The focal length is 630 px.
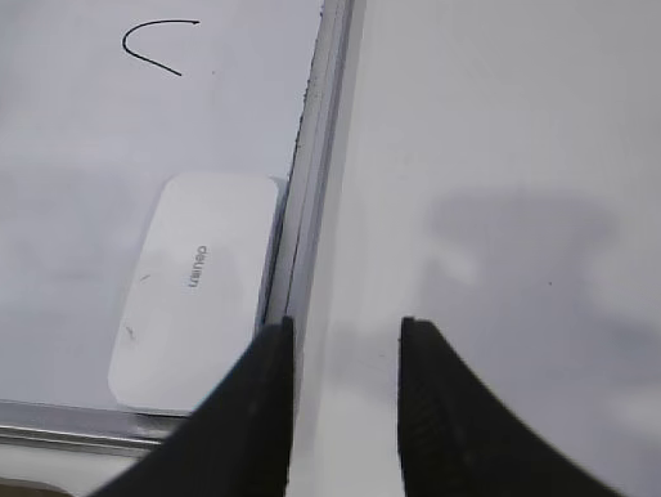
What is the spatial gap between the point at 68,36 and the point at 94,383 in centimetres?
26.8

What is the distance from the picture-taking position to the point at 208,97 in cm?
41.3

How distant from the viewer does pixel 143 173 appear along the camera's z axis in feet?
1.241

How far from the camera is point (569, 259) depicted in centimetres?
34.5

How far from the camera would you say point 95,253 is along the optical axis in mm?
348

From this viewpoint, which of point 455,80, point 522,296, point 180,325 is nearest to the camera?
point 180,325

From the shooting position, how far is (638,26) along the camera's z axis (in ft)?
1.459

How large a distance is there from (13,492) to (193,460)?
26.1 centimetres

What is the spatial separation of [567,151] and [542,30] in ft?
0.375

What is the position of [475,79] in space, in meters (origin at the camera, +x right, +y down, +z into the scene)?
(0.098, -0.115, 0.424)

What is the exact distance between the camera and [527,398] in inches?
12.00

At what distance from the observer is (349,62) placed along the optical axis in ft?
1.441

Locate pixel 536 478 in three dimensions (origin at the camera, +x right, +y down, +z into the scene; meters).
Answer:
(0.023, 0.025, 0.071)

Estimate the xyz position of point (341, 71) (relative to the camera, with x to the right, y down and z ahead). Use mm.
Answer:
(8, -122, 431)

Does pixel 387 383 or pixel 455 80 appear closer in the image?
pixel 387 383

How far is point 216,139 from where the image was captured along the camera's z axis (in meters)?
0.391

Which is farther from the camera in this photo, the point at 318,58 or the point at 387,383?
the point at 318,58

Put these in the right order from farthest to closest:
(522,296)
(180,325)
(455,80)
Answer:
(455,80), (522,296), (180,325)

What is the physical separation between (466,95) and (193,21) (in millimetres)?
203

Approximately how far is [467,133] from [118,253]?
0.222 metres

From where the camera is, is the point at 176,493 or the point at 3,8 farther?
the point at 3,8

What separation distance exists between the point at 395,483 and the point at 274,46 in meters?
0.295

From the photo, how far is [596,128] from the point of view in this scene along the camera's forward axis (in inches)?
15.57
